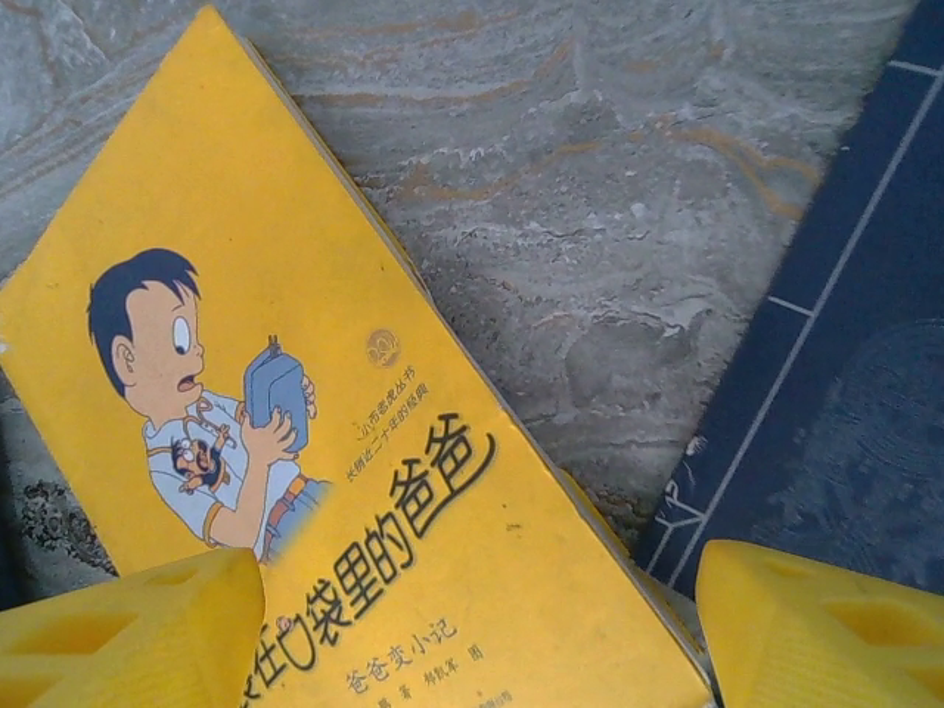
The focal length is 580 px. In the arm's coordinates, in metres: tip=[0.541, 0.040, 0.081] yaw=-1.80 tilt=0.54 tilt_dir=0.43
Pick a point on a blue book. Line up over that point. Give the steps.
Blue book: at (814, 457)
Spot straight below the gripper: (538, 508)
Gap right in the picture ~ 0.057 m
Gap up in the picture ~ 0.011 m
Picture right, in the arm's axes = (cos(yaw), sin(yaw)) = (cos(-1.80), sin(-1.80)) = (-0.227, -0.974)
Picture up, in the arm's axes = (-sin(yaw), cos(yaw)) = (0.974, -0.227)
Move = gap right * picture right + gap up * picture up = 0.057 * (-0.227, -0.974) + 0.011 * (0.974, -0.227) = (-0.002, -0.058) m
New position = tip + move = (0.541, 0.040) + (-0.002, -0.058) = (0.539, -0.018) m
Distance to move = sqrt((-0.002)**2 + (-0.058)**2) = 0.058 m
Lined up before the move (within 0.02 m)? 0.058 >= 0.02, so no
